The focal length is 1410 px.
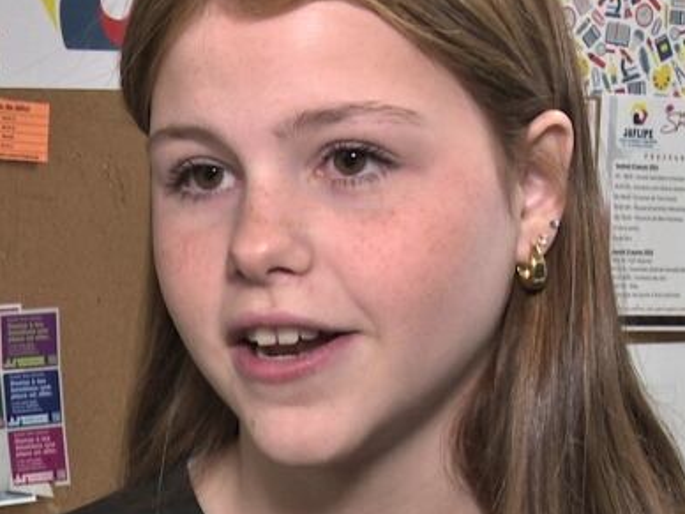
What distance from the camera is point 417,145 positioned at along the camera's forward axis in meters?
0.84

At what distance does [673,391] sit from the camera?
6.95ft

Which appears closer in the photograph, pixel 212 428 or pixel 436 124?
pixel 436 124

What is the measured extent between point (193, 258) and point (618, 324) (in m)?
0.33

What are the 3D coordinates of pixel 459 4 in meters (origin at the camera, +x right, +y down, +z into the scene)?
(0.07, -0.15, 0.86)

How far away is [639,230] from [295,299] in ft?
4.45

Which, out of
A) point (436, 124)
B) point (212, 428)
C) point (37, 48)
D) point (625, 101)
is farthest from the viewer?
point (625, 101)

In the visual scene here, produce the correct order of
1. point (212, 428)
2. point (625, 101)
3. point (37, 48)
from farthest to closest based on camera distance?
point (625, 101), point (37, 48), point (212, 428)

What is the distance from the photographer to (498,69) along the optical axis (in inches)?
34.7

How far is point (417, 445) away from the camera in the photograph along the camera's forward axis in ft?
3.08

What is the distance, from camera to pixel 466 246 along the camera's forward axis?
87 centimetres

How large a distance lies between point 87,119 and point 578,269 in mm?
935

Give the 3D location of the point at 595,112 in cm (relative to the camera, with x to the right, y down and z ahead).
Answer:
(36, -21, 205)

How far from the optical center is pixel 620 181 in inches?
82.3

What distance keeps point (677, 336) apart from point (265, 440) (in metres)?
1.39

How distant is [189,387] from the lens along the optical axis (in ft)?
3.52

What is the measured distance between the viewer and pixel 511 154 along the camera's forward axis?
0.91 meters

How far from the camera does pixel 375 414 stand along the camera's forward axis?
0.85m

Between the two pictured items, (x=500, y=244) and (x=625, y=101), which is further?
(x=625, y=101)

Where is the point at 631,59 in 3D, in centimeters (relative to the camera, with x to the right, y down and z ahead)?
(42, -29, 208)

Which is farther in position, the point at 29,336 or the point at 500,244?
the point at 29,336

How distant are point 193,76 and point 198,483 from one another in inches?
13.0

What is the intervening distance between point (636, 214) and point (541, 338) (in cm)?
117
